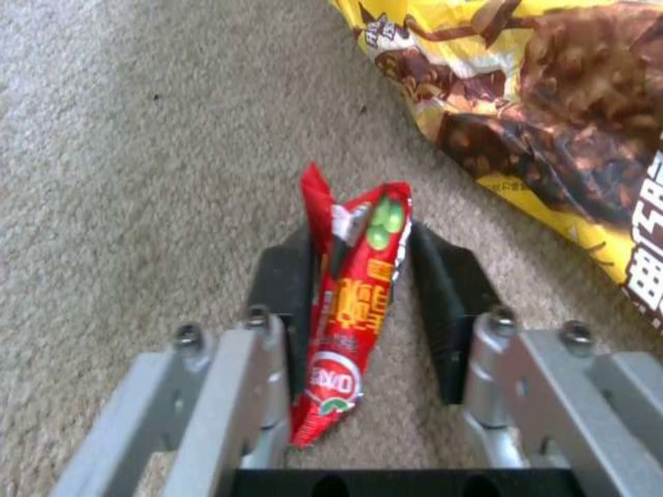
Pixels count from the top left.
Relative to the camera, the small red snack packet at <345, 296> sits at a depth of 108 mm.
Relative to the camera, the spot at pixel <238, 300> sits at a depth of 128 mm.
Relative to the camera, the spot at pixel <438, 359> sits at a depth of 100 mm.
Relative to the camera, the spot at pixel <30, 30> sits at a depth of 188 mm.
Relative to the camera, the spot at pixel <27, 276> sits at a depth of 134 mm.
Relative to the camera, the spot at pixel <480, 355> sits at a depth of 84 mm.
